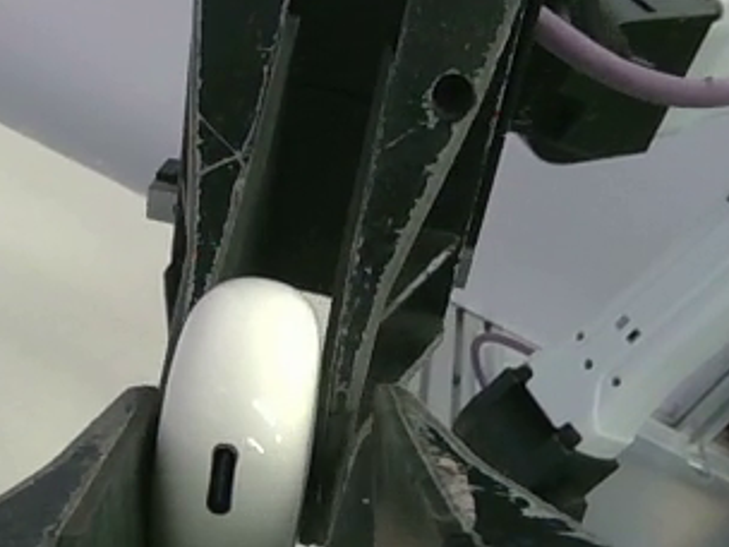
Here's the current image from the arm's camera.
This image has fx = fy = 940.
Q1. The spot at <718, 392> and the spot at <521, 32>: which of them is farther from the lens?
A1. spot at <718, 392>

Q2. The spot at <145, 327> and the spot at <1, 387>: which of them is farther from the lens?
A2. spot at <145, 327>

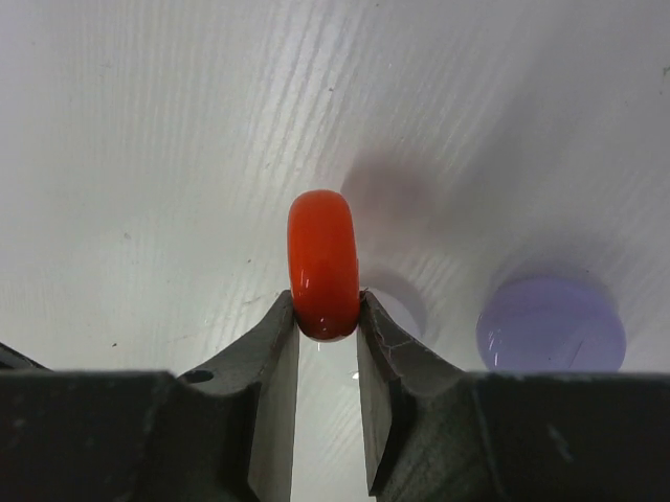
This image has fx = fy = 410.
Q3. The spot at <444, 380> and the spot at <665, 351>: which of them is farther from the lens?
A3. spot at <665, 351>

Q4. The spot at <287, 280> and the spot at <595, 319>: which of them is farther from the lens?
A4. spot at <287, 280>

